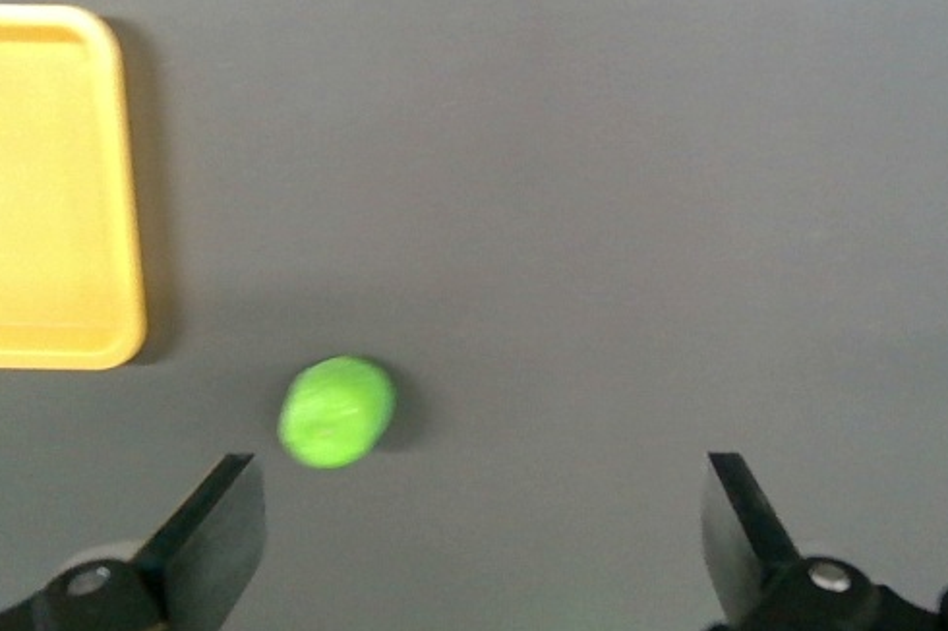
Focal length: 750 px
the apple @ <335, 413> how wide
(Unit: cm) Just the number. 7.8
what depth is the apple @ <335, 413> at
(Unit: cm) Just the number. 52.5
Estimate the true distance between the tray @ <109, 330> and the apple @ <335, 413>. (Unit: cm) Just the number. 20.5
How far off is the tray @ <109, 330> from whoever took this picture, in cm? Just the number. 58.1
